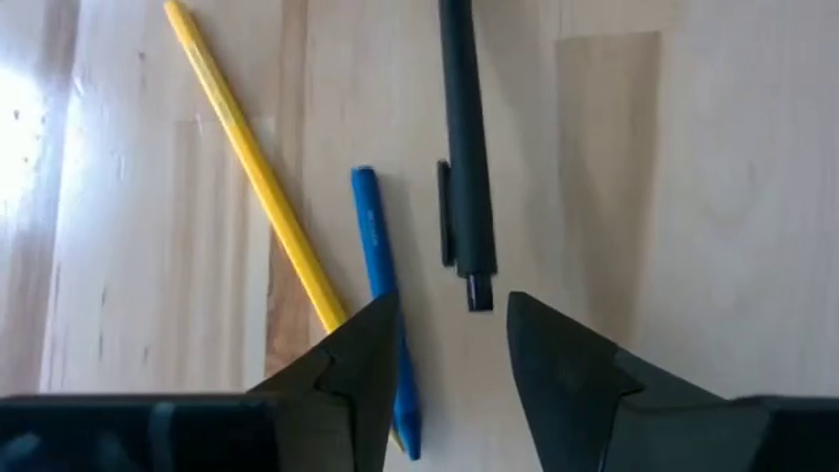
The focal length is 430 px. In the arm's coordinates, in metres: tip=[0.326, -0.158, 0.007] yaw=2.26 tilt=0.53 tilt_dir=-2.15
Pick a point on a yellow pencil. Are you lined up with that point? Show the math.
Yellow pencil: pixel (257, 169)
Spot straight below the gripper: (467, 312)
Gap right in the picture: about -0.069 m
Gap up in the picture: about 0.047 m
Picture right, in the arm's axes = (cos(yaw), sin(yaw)) = (cos(2.26), sin(2.26)) = (-0.636, 0.772)
Picture up, in the arm's axes = (-sin(yaw), cos(yaw)) = (-0.772, -0.636)
Move = gap right * picture right + gap up * picture up = -0.069 * (-0.636, 0.772) + 0.047 * (-0.772, -0.636) = (0.008, -0.083) m
Target = tip + move = (0.326, -0.158) + (0.008, -0.083) = (0.334, -0.241) m
Distance to move = sqrt(0.008^2 + (-0.083)^2) = 0.083 m
Lined up (within 0.02 m)? 0.083 >= 0.02, so no
